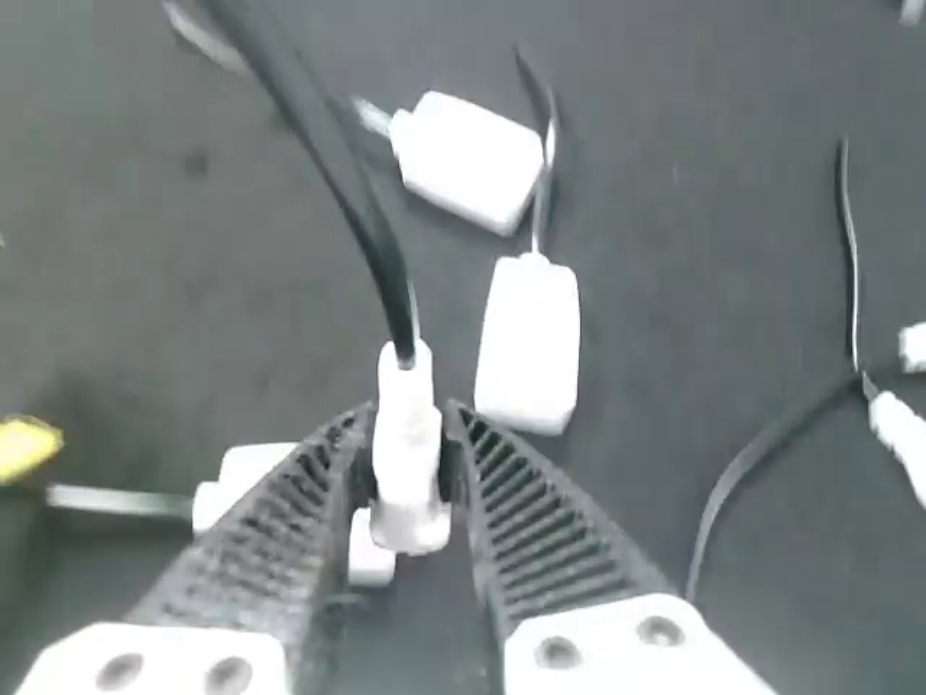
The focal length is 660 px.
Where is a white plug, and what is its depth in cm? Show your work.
Location: (470, 159)
Edge pixels: (421, 196), (465, 100)
Size in the image = √((465 − 421)² + (196 − 100)²) = 106 px
Physical size ≈ 4.2 cm
Distance from the camera = focal length × physical size ÷ size in the image = 660 × 4.2 ÷ 106 = 26.2 cm
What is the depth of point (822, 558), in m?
0.197
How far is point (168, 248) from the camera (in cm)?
25.2
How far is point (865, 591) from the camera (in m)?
0.193
